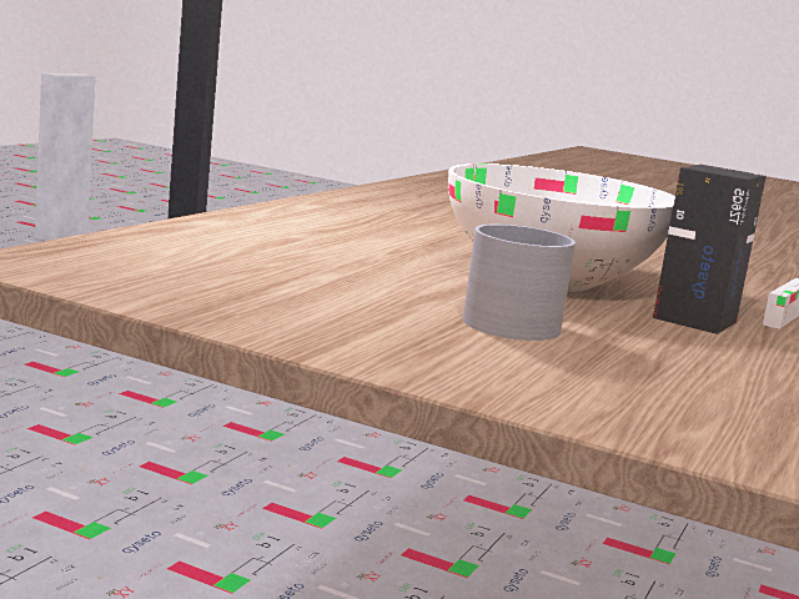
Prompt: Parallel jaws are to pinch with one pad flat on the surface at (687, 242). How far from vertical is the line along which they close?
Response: 90 deg

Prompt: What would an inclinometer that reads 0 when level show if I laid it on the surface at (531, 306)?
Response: 90 deg

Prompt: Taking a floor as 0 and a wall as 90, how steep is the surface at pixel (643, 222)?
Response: 82 deg

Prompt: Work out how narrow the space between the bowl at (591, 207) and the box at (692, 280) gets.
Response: 1.2 cm

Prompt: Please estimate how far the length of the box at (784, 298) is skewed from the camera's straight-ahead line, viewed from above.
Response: 31 deg

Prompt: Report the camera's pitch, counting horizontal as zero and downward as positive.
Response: 14 deg

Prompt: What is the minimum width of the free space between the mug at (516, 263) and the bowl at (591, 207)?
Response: 1.9 cm

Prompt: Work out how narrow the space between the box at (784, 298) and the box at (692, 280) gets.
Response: 2.6 cm

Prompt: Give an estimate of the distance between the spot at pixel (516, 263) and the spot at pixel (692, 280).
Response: 20.1 cm

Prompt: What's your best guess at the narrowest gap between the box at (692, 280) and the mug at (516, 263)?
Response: 9.8 cm

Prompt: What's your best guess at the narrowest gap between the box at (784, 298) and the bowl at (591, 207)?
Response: 10.5 cm

